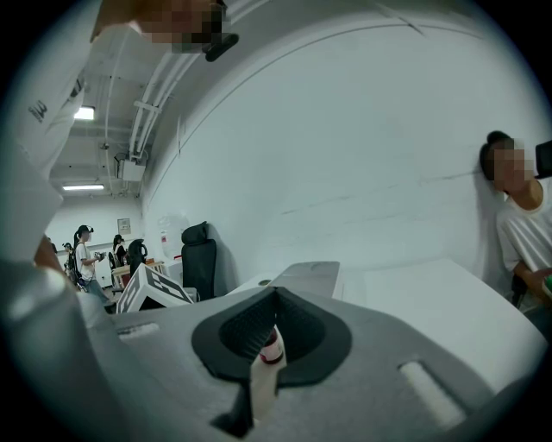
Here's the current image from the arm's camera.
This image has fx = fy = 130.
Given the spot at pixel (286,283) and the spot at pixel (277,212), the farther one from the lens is the spot at pixel (277,212).
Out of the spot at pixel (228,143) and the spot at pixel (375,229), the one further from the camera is the spot at pixel (228,143).
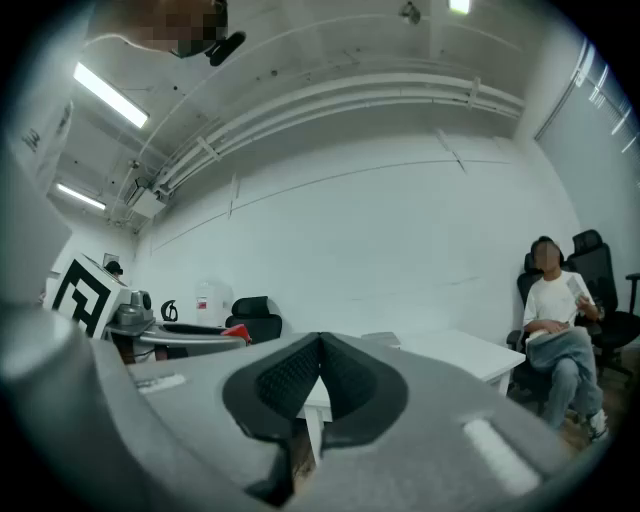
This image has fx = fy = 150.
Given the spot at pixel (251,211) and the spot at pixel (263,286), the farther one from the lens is the spot at pixel (251,211).
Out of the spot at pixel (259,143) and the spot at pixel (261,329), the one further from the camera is the spot at pixel (259,143).
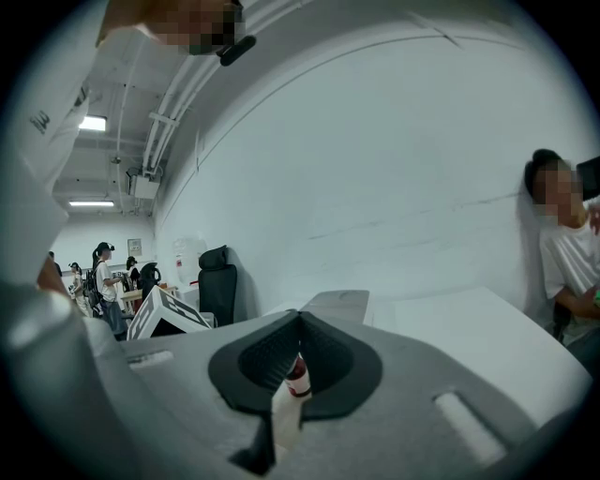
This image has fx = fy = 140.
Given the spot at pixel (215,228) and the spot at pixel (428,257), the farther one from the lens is the spot at pixel (215,228).
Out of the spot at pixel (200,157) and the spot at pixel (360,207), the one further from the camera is the spot at pixel (200,157).
